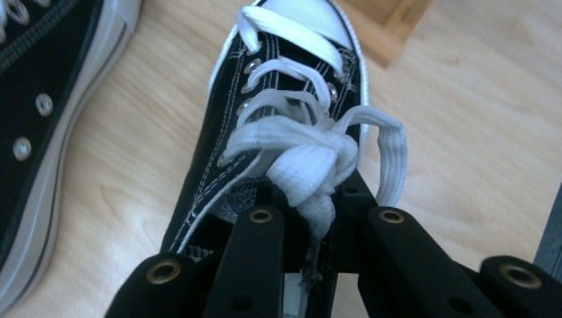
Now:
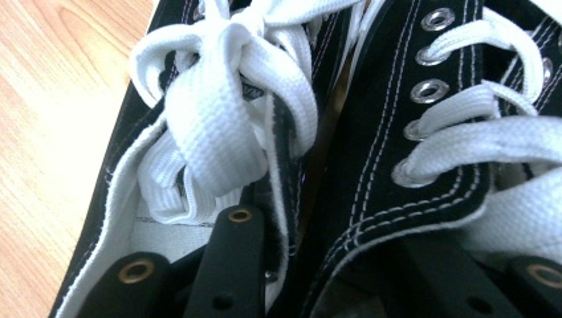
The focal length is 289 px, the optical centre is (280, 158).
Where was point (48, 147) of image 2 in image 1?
out of view
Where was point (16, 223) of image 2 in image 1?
out of view
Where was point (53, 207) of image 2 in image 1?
out of view
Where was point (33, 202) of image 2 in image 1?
out of view
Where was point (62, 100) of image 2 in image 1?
out of view
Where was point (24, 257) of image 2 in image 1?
out of view
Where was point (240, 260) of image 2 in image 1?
on the gripper
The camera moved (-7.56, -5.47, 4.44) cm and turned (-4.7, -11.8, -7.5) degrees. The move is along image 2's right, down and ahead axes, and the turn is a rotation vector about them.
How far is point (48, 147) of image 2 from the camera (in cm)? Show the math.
Match in image 1: out of view, so can't triangulate
Estimated depth ≈ 14.9 cm
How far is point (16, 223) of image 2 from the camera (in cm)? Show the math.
Match in image 1: out of view, so can't triangulate
Estimated depth ≈ 14.3 cm
